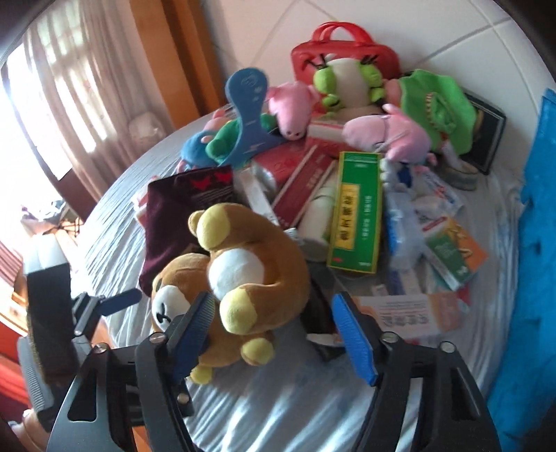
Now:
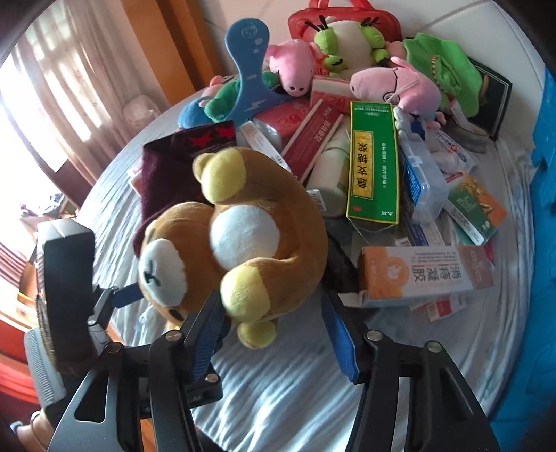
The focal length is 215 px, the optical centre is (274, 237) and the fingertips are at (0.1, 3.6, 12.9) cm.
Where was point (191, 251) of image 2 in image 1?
[195, 293]
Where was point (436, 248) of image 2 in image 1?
[407, 297]
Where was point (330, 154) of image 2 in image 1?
[319, 203]
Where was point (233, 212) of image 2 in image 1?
[225, 256]
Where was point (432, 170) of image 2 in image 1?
[412, 221]
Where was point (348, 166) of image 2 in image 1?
[333, 217]
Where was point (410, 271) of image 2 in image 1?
[379, 318]
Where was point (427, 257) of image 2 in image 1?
[396, 305]
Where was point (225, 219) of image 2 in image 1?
[219, 262]
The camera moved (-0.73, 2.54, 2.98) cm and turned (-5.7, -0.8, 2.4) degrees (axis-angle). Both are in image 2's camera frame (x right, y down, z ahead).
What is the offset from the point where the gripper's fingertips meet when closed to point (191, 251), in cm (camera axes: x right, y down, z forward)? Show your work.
In image 1: (195, 293)
Lens distortion: too large to triangulate
Depth by eye ~ 13.9 cm
Right of the camera ~ -5.6 cm
Down from the camera ~ 0.9 cm
Offset = (right, down, depth) - fingertips = (-5.6, 0.9, 13.9) - (0.1, 3.6, 12.9) = (-5.7, -2.7, 1.0) cm
Would closing now pinch that exact spot? no
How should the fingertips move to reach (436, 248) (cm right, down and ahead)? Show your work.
In image 1: (407, 297)
Lens distortion: too large to triangulate
Depth by eye ~ 14.6 cm
Right of the camera ~ 14.1 cm
Down from the camera ~ 1.0 cm
Offset = (right, down, depth) - fingertips = (14.1, 1.0, 14.6) - (0.1, 3.6, 12.9) = (14.0, -2.6, 1.7) cm
Would closing now pinch that exact spot? no
